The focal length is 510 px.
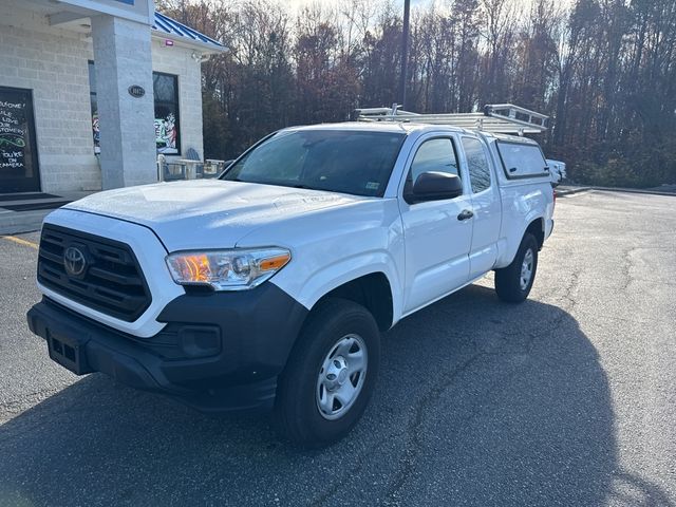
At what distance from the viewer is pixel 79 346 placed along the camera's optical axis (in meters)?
2.67

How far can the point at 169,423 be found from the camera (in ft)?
10.6

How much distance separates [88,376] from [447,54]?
1507 inches

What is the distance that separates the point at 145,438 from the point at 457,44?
39298mm

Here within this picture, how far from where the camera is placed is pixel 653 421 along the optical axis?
11.4ft

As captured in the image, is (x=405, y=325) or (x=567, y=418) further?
(x=405, y=325)

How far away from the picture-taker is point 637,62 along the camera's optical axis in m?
32.5

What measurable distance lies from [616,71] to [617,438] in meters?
36.0

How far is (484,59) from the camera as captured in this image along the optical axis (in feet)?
121

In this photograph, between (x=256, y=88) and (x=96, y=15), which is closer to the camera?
(x=96, y=15)

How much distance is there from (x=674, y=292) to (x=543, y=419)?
454 cm

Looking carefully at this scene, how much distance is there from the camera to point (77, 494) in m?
2.55

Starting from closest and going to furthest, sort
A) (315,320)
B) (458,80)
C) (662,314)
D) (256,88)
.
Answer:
(315,320) < (662,314) < (256,88) < (458,80)

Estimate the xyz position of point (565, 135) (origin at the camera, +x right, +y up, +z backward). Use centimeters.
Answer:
(1506, 779, -3394)

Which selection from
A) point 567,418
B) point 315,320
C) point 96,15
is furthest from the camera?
point 96,15

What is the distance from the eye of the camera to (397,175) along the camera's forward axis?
3.60 meters

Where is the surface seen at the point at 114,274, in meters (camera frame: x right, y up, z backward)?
(-1.14, -0.11, -2.62)

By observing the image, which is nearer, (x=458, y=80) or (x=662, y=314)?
(x=662, y=314)

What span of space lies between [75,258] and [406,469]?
216 centimetres

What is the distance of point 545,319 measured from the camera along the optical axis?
550cm

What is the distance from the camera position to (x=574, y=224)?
1266 centimetres

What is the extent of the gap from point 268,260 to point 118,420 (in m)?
1.60

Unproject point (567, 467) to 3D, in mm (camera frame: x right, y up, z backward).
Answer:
(1315, -1224, -2936)
